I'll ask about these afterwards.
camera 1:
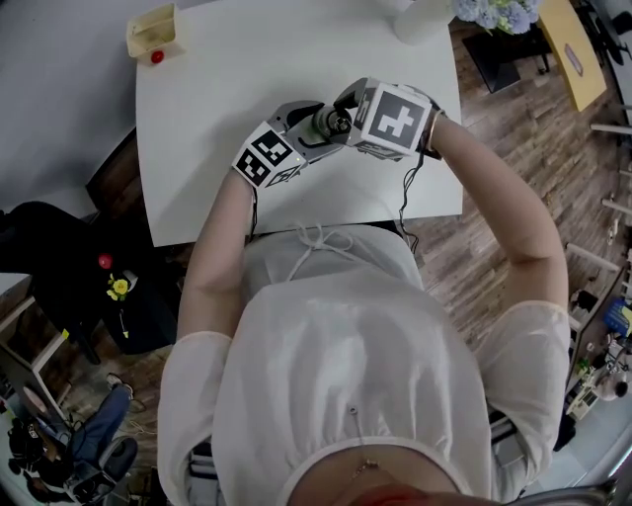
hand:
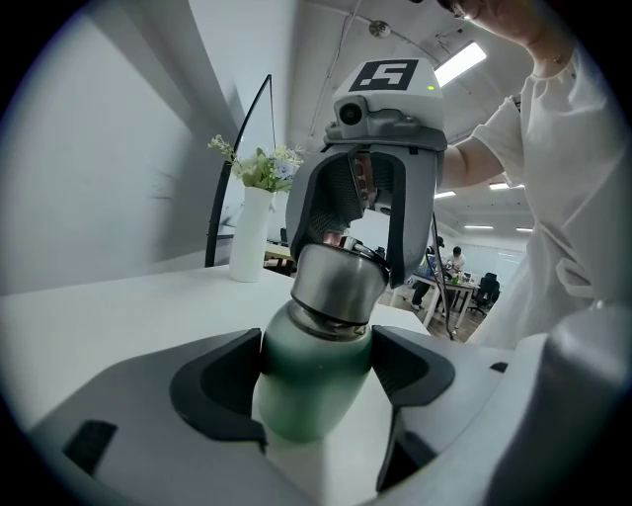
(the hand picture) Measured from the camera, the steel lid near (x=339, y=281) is 0.074 m away.
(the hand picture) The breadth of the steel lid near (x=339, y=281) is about 0.050 m.
